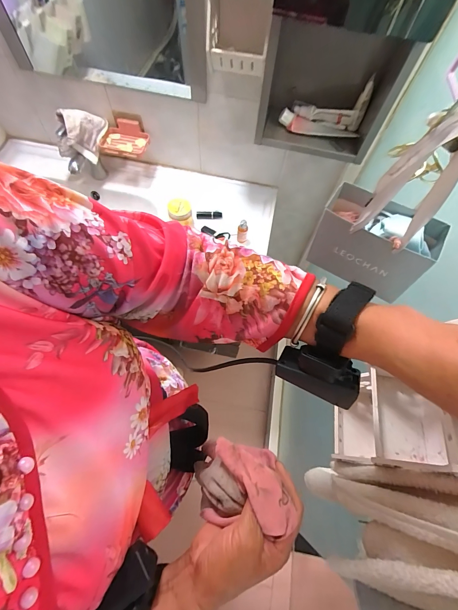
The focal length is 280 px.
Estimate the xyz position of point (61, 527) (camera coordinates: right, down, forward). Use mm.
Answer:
(-116, 154, 195)

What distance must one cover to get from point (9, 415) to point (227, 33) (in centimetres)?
75.0

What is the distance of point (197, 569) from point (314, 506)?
1.962ft

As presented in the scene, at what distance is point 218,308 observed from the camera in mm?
259

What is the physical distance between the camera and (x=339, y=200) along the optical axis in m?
0.45

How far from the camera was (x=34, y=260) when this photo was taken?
0.594ft

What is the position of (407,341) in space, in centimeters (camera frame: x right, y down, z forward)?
(12.3, 2.5, 19.5)

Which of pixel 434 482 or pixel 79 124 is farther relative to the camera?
pixel 79 124

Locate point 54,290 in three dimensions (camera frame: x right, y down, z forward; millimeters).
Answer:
(-125, -11, 201)

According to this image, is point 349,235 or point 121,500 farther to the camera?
point 349,235

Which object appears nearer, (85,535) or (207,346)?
(85,535)

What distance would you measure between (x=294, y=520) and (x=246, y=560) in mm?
53

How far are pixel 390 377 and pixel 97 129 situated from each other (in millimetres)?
892

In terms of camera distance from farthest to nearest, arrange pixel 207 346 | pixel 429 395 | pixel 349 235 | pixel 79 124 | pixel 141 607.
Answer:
pixel 207 346, pixel 79 124, pixel 349 235, pixel 141 607, pixel 429 395

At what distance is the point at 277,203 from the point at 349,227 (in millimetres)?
599

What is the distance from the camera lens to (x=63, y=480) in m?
0.20

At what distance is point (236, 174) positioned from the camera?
89.9 centimetres

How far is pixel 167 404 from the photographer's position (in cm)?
32.7

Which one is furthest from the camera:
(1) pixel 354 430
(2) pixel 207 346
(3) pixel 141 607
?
(2) pixel 207 346

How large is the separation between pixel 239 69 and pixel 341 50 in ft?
0.67

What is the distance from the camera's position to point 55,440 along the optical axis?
0.656 feet

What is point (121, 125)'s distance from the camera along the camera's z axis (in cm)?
80.2

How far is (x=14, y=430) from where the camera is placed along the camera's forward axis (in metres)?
0.18
